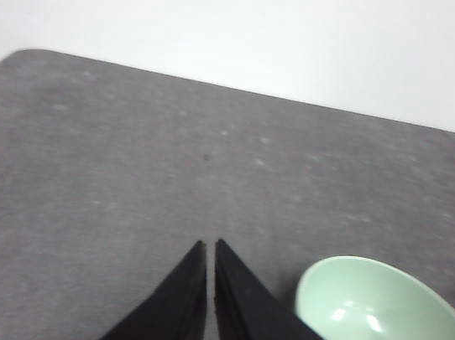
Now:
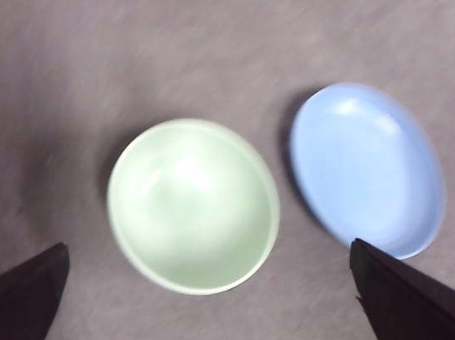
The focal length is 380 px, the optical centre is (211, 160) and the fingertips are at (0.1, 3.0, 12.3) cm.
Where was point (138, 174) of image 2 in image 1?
[323, 299]
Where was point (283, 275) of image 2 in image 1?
out of view
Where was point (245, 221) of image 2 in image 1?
out of view
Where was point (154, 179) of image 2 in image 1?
[338, 316]
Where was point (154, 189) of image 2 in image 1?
[341, 327]
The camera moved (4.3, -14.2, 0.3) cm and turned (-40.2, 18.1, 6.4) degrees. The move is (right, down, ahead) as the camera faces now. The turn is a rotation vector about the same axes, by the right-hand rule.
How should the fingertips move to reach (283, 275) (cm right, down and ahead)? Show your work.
Match in image 1: out of view, so can't triangulate
Estimated depth ≈ 35.9 cm
Right of the camera = (x − centre x) × depth / focal length = (283 − 211) × 35.9 / 380 = 6.8 cm
Down from the camera = (y − centre y) × depth / focal length = (275 − 160) × 35.9 / 380 = 10.9 cm
Offset = (right, down, depth) − fingertips = (6.8, 10.9, 35.9) − (0.1, 3.0, 12.3) = (6.7, 7.9, 23.6) cm
Between the fingers? no
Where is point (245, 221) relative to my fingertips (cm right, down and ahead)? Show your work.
Match in image 1: out of view, so can't triangulate
Estimated depth ≈ 33.0 cm
Right of the camera = (x − centre x) × depth / focal length = (245 − 211) × 33.0 / 380 = 3.0 cm
Down from the camera = (y − centre y) × depth / focal length = (221 − 160) × 33.0 / 380 = 5.3 cm
Offset = (right, down, depth) − fingertips = (3.0, 5.3, 33.0) − (0.1, 3.0, 12.3) = (2.9, 2.3, 20.7) cm
Between the fingers? no
